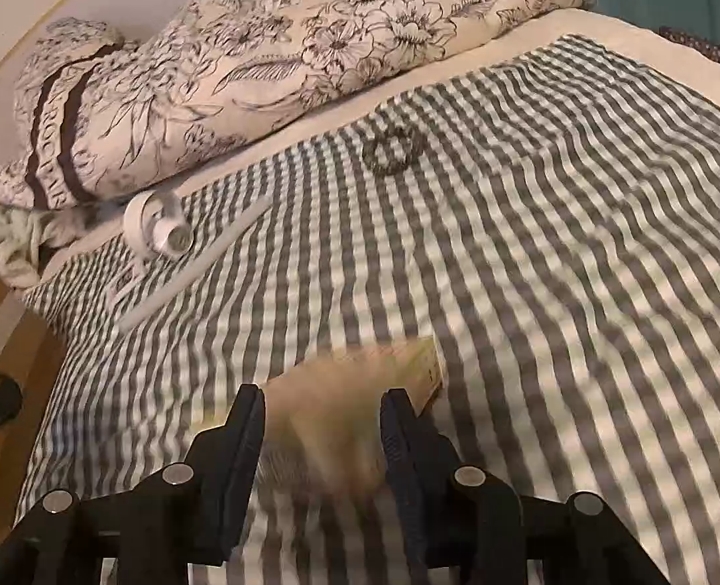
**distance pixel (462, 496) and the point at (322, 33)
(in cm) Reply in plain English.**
Taking depth into account, pixel (462, 496) and the point at (322, 33) are 59.0 cm apart.

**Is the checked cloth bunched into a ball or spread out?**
Spread out

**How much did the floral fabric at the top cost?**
I can't tell its price from the photo.

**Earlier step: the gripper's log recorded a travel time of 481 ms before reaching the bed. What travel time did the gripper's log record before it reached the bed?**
The log recorded a travel time of 481 ms.

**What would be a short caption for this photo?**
Gripper over a checked bedspread

